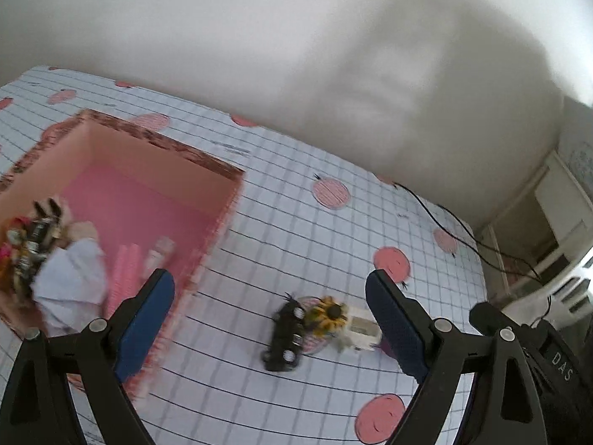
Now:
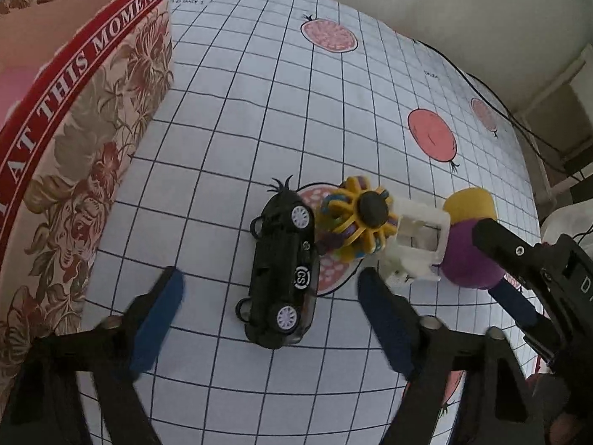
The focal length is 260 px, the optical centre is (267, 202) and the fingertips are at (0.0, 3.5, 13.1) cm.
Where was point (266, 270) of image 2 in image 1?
[281, 336]
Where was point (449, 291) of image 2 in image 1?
[388, 361]
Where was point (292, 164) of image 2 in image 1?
[296, 286]
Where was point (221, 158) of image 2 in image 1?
[258, 278]
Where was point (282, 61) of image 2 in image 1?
[297, 217]
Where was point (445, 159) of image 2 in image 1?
[398, 281]
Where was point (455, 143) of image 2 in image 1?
[410, 269]
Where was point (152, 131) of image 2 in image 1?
[220, 256]
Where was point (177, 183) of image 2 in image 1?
[234, 288]
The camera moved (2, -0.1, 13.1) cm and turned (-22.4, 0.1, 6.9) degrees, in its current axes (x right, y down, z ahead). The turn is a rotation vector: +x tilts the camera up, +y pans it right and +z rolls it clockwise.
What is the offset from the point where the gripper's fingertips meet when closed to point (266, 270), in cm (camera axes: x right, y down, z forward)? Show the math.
Same point in image 1: (281, 336)
Lens distortion: too large to triangulate
Depth by eye: about 10.8 cm
Right of the camera = (x - centre x) * depth / focal length = (266 - 267) * 10.8 / 260 = 0.0 cm
Down from the camera = (y - centre y) * depth / focal length = (270 - 202) * 10.8 / 260 = 2.8 cm
Offset = (right, down, depth) - fingertips = (0.0, 2.8, 10.8) - (0.0, 3.5, 13.1) = (0.0, -0.7, -2.3) cm
Between the fingers? maybe
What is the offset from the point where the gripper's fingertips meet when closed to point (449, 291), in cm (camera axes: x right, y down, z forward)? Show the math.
Same point in image 1: (388, 361)
Lens distortion: noticeable, but triangulation still works here
With the camera's turn undone = (388, 361) rotated by (22.4, -0.1, -6.9) degrees = (382, 231)
Shift in x = 382 - 449 = -67 px
Pixels from centre = 382 - 267 = 115 px
Depth = (focal length * move right - pixels from centre * move ahead) / shift = (260 * 2 - 115 * 13.1) / (-67) = (520 - 1506.5) / (-67) = -986.5 / (-67) = 14.7 cm
Right of the camera: about 13.2 cm
Down from the camera: about 6.5 cm
Offset = (right, down, depth) - fingertips = (13.2, 6.5, 14.7) - (0.0, 3.5, 13.1) = (13.2, 3.0, 1.6) cm
Between the fingers? no
